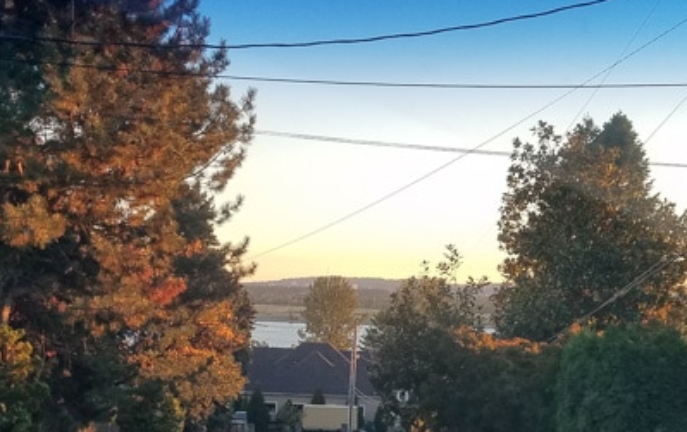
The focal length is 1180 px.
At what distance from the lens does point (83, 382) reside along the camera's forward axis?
83.1 feet

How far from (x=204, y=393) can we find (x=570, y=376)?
2295 cm

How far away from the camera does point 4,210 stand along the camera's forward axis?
1880cm

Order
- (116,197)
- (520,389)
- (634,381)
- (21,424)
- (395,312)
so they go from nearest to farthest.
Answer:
(634,381)
(21,424)
(116,197)
(520,389)
(395,312)

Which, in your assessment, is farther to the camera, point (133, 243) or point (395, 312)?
point (395, 312)

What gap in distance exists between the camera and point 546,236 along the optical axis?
95.1 feet

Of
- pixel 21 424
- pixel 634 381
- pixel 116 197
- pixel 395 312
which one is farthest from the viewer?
pixel 395 312

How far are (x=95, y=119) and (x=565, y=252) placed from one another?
43.9 ft

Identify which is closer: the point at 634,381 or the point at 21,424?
the point at 634,381

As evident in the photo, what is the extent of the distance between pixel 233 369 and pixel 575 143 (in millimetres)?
12813

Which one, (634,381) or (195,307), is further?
(195,307)

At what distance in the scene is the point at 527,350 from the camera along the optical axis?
85.5ft

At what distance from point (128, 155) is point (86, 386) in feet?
25.3

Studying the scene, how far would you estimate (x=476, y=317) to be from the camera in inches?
1304

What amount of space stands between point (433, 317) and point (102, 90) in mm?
14934

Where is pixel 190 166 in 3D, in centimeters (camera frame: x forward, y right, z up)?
(2112, -274, 89)

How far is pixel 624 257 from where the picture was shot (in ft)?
92.2

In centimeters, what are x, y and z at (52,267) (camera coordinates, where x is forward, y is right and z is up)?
(2135, -527, -94)

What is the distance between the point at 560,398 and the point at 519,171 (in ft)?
55.2

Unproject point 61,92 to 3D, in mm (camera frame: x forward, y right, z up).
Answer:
(18269, -4365, 1914)

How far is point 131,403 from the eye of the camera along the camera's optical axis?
26.4 m

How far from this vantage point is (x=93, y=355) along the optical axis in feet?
79.0

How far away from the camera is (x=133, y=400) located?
2604cm
